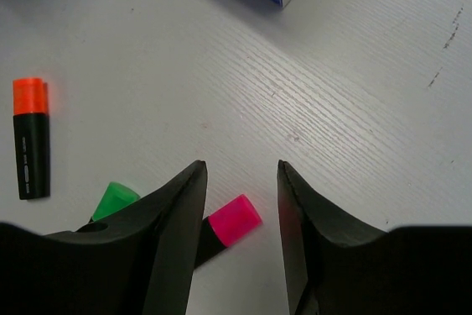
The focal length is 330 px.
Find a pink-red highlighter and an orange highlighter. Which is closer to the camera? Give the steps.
Pink-red highlighter: pixel (236, 219), depth ≈ 24.1 cm
Orange highlighter: pixel (30, 98), depth ≈ 28.2 cm
Comparison: 24.1 < 28.2
Closer: pink-red highlighter
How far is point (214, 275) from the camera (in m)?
0.25
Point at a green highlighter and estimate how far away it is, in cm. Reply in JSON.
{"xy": [119, 196], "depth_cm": 25.7}
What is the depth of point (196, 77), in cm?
27.7
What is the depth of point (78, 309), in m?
0.05
